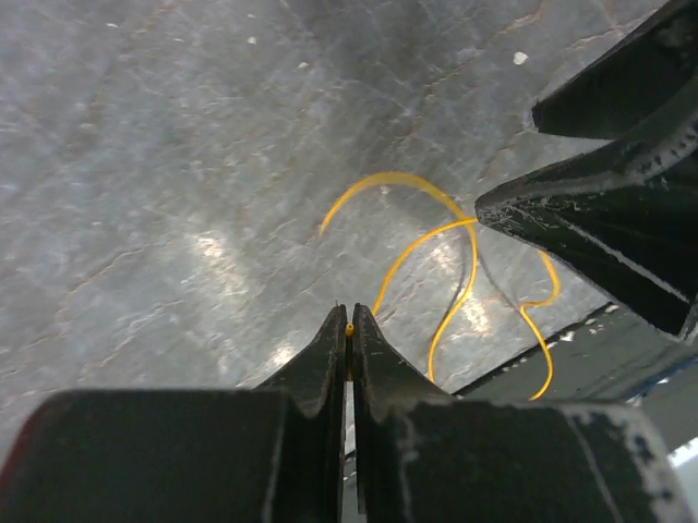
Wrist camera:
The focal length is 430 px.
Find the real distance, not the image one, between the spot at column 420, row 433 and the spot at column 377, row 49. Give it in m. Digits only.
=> 0.214
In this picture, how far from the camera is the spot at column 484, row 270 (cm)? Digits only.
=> 23.9
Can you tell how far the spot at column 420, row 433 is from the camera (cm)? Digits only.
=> 3.2
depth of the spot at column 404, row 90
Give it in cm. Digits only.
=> 21.6
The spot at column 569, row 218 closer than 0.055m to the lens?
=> nope
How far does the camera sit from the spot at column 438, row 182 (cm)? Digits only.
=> 22.7
